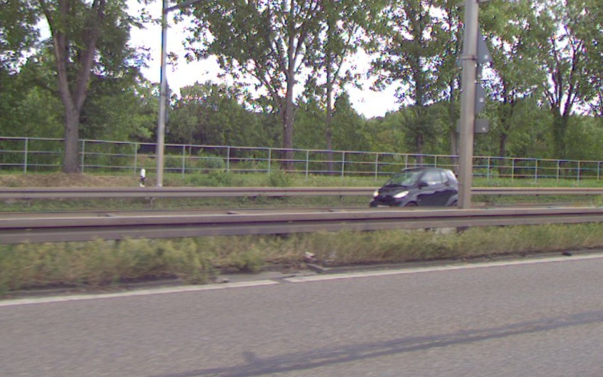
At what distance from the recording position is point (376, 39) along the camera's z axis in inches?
1693

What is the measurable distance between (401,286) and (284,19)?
91.4 feet

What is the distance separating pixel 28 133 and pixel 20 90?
5.68ft

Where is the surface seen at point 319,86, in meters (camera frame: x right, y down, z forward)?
(0.87, -5.14, 36.95)

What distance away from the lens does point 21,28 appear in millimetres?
27360

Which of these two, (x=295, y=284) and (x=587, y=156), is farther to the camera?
(x=587, y=156)

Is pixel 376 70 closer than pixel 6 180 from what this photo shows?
No

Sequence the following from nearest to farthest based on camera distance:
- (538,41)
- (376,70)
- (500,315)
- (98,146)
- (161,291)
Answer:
(500,315)
(161,291)
(98,146)
(376,70)
(538,41)

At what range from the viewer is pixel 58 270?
322 inches

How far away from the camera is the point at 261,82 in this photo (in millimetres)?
38922

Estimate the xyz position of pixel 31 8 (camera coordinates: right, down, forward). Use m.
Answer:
(-9.07, -5.77, 22.65)

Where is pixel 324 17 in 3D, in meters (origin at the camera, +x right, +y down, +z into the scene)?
(1.08, -8.14, 34.88)

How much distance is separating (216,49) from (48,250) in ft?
94.4

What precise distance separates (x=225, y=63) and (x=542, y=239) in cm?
2389

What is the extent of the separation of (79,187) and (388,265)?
13622mm

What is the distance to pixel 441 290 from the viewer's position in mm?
8609

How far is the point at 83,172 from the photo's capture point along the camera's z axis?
927 inches

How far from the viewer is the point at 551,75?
51.4 meters

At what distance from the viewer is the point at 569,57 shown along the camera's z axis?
51188 mm

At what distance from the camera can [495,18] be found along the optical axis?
127 feet

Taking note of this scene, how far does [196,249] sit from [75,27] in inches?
694

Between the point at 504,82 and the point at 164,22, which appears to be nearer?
the point at 164,22

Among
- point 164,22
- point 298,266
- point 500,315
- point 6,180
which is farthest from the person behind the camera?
point 164,22
